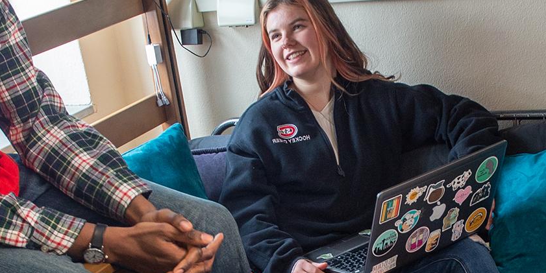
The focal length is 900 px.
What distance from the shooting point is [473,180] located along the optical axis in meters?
2.08

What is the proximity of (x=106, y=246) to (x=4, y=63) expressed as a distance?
16.7 inches

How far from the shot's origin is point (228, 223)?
185 cm

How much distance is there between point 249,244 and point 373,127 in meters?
0.47

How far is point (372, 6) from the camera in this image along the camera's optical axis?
107 inches

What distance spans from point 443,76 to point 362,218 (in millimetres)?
569

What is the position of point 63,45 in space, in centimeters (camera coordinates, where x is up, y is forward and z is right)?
(28, 280, -63)

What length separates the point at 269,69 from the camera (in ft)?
8.51

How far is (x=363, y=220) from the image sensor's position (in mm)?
2388

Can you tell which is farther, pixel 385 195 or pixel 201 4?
pixel 201 4

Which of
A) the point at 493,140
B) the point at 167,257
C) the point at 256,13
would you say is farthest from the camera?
the point at 256,13

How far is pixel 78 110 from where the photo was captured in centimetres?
308

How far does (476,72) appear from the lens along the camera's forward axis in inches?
103

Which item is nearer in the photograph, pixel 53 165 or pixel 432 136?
pixel 53 165

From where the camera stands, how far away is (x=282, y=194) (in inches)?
95.7

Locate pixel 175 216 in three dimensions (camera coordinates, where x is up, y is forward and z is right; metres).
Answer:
(-0.15, 1.72, -0.18)

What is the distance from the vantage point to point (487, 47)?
2584mm

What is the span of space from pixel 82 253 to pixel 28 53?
1.45 ft

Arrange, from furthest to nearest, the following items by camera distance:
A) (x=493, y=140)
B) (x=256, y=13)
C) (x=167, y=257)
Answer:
(x=256, y=13), (x=493, y=140), (x=167, y=257)

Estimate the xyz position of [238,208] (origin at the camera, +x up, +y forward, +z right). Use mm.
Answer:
(-186, 2372, -87)

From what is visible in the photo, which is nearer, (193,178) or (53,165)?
(53,165)

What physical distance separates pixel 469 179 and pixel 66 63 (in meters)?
1.58

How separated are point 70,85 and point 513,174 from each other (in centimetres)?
155
